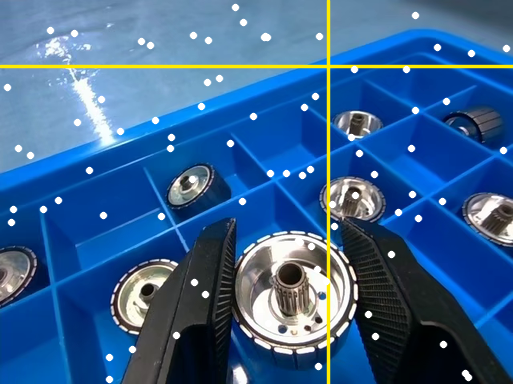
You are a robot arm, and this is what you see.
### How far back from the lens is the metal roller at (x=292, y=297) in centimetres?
7.9 cm

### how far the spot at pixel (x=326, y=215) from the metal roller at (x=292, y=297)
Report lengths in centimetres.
9.1 cm

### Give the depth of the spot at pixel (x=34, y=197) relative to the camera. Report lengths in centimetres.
14.7 cm

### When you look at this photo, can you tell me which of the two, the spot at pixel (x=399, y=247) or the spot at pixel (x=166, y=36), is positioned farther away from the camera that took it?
the spot at pixel (x=166, y=36)

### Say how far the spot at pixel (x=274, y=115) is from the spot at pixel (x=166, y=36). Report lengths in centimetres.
26.0 cm

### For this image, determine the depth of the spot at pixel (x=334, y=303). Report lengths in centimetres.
8.4 cm

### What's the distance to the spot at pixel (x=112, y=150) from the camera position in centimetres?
15.4 cm

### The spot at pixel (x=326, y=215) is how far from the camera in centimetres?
16.5 cm

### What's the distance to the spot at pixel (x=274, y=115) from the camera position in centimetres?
19.7 cm

